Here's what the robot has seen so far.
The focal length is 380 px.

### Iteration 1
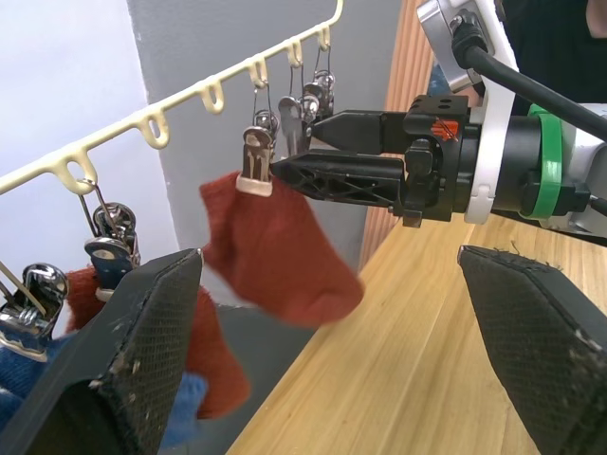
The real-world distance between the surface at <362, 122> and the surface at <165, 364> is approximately 0.19m.
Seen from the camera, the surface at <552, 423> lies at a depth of 0.07m.
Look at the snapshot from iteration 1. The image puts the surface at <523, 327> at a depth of 0.08m.
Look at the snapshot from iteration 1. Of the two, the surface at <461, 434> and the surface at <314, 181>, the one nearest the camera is the surface at <314, 181>.

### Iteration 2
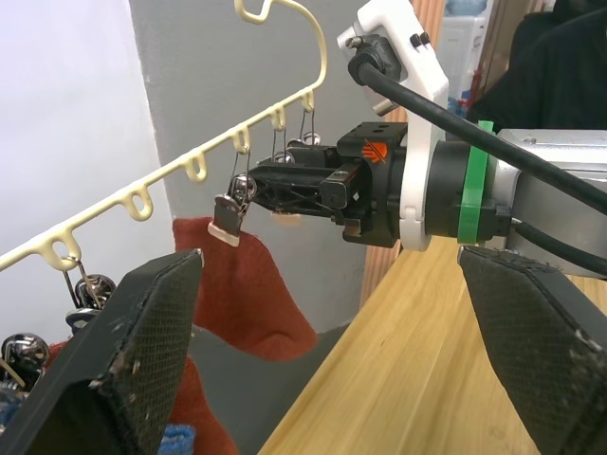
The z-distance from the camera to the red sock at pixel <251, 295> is 0.24m.
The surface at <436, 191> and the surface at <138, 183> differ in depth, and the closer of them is the surface at <138, 183>.
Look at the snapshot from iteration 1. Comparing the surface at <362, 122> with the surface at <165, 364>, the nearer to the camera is the surface at <165, 364>.
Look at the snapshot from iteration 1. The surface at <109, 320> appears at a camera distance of 0.07m.
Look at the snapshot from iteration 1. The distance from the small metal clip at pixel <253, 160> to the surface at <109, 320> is 0.15m.
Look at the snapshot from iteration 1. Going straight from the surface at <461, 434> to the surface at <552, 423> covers 0.28m.
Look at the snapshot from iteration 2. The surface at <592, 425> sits 0.06m from the camera.
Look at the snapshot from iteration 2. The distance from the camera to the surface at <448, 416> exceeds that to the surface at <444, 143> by 0.16m.
